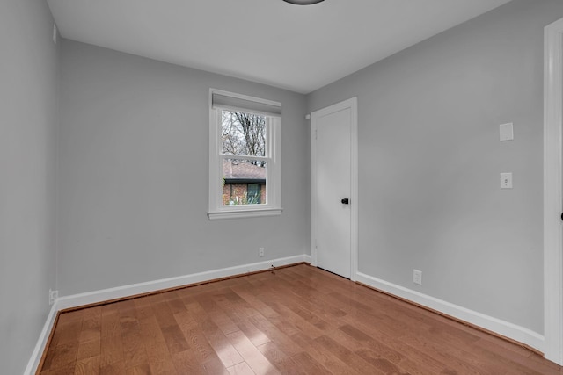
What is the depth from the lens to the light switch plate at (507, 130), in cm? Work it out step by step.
Opposite edges: (506, 122), (506, 141)
Physical span across the view ~ 13.8 cm
Apparent span = 141 - 122 = 19 px
Focal length ~ 280 px
Depth = focal length * physical span / apparent span = 280 * 13.8 / 19 = 203.4 cm
